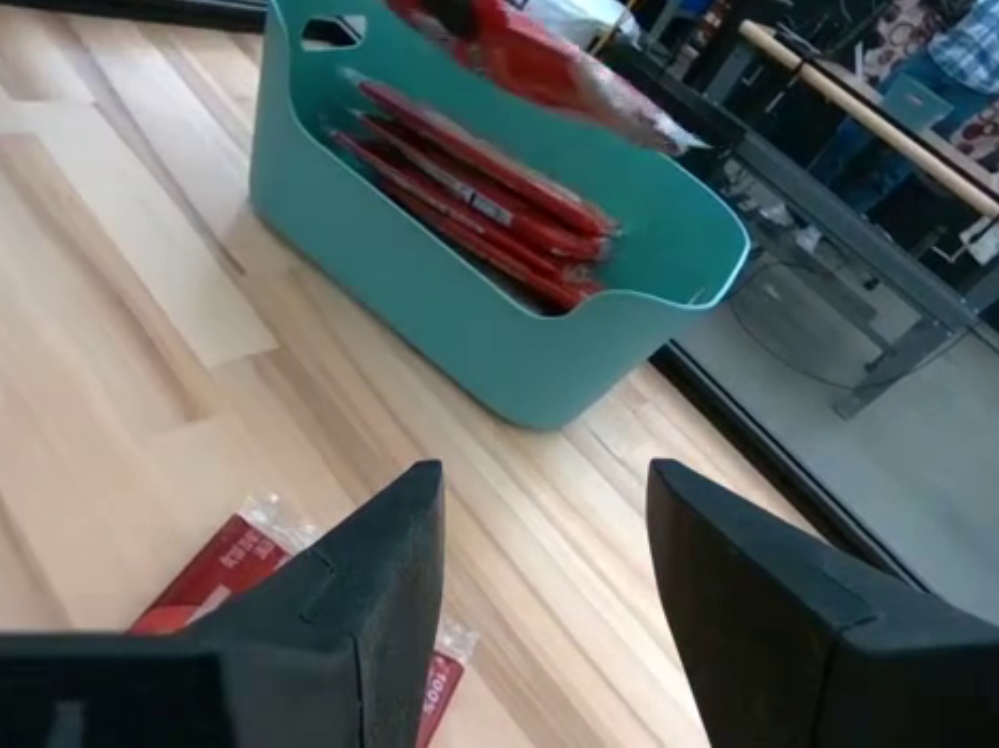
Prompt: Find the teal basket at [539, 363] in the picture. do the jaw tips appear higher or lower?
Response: lower

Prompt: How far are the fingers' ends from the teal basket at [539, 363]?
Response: roughly 238 mm

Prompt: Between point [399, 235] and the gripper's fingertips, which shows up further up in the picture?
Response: point [399, 235]

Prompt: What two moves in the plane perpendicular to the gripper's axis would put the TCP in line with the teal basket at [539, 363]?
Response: right: 14 mm and down: 65 mm

